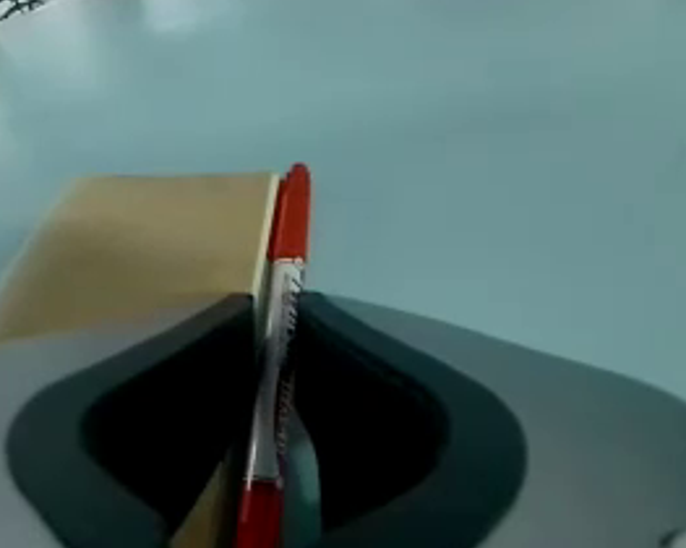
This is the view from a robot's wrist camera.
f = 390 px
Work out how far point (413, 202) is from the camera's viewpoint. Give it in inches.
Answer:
around 7 in
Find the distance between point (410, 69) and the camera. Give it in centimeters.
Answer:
around 23 cm
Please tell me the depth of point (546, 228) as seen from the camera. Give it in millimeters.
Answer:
around 153 mm
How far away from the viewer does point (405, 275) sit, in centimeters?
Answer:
around 15 cm
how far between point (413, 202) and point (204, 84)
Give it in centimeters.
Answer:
around 18 cm
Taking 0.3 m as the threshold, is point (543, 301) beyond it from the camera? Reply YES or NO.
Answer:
NO
